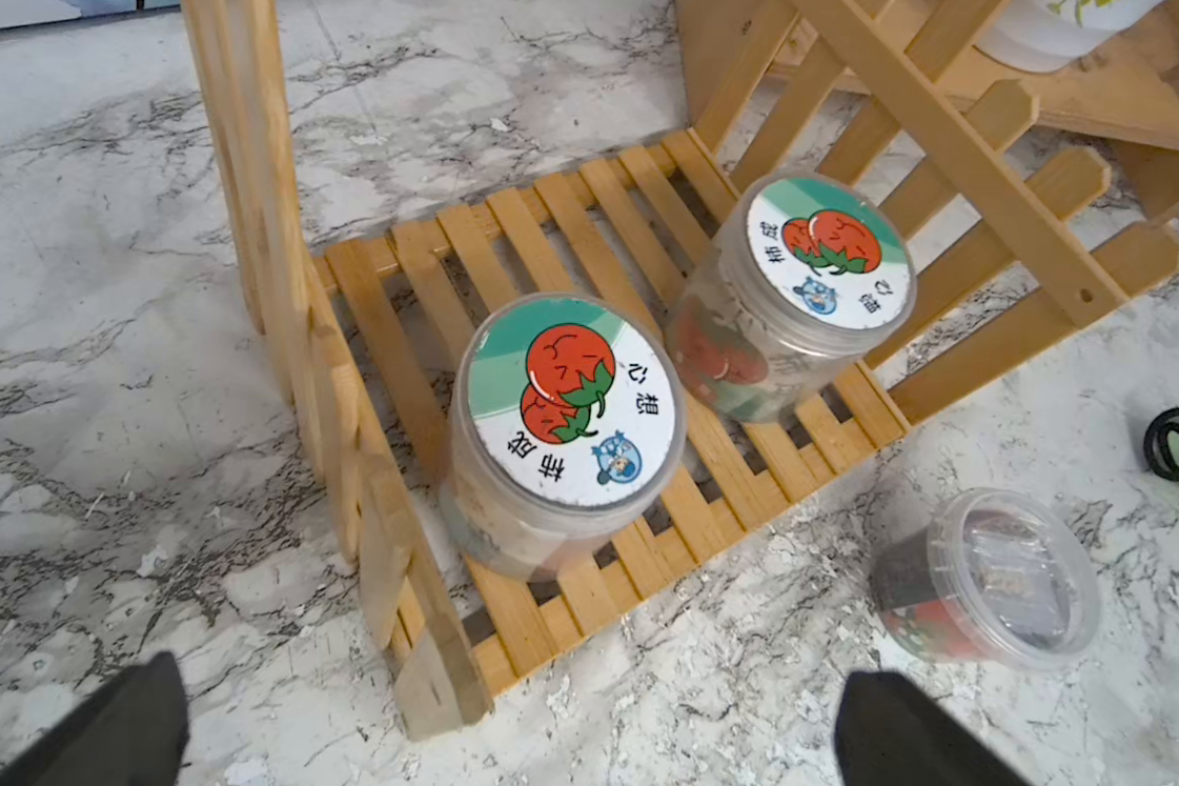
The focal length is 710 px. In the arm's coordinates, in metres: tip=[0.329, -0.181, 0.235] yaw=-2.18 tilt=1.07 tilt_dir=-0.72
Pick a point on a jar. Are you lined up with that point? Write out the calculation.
Jar: at (565, 404)
Spot straight below the gripper: (403, 773)
Error right in the picture ≈ 0.042 m
Error up in the picture ≈ 0.097 m
Picture right, in the arm's axes = (cos(yaw), sin(yaw)) = (cos(-2.18), sin(-2.18)) = (-0.572, -0.820)
Picture up, in the arm's axes = (-sin(yaw), cos(yaw)) = (0.820, -0.572)
Move = error right × picture right + error up × picture up = 0.042 × (-0.572, -0.820) + 0.097 × (0.820, -0.572) = (0.056, -0.090) m
Target = tip + move = (0.329, -0.181) + (0.056, -0.090) = (0.385, -0.271) m
Length of the move = √(0.056² + (-0.090)²) = 0.106 m
Lined up (within 0.02 m)? 0.106 ≥ 0.02, so no
